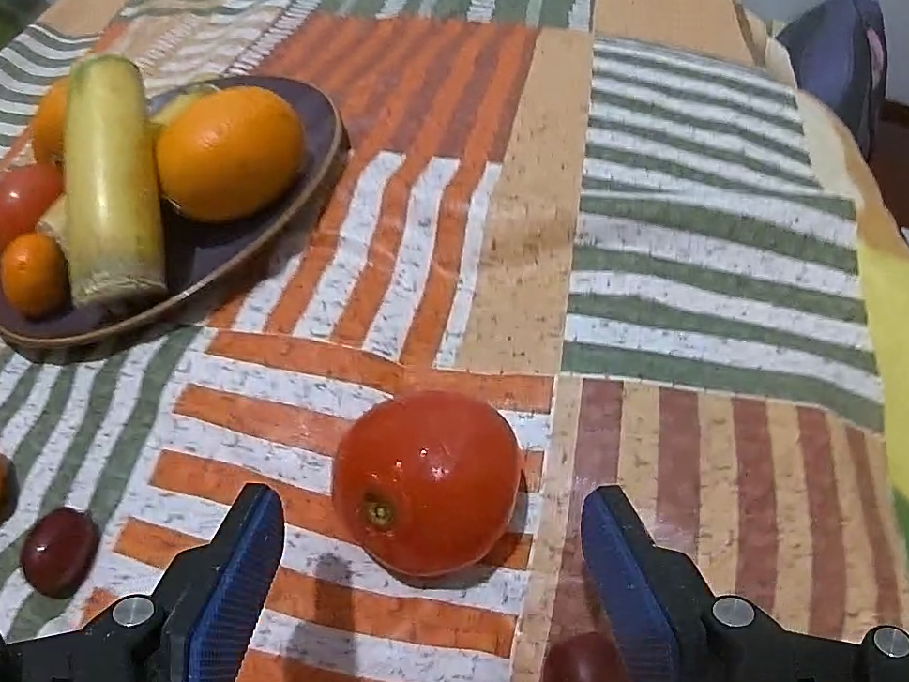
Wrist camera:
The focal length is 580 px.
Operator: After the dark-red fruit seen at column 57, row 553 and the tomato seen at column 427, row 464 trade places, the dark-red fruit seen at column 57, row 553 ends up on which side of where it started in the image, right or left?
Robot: right
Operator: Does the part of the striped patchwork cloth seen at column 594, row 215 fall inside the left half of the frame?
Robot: no
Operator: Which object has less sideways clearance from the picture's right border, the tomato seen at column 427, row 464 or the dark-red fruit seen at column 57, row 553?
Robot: the tomato
